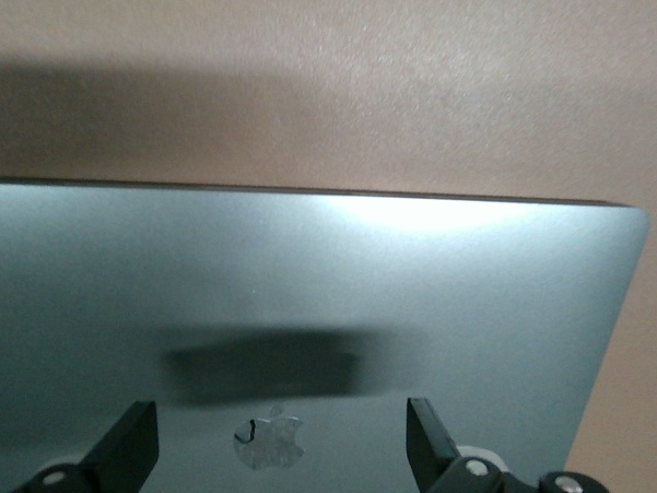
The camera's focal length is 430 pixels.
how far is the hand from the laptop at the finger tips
3.4 centimeters.

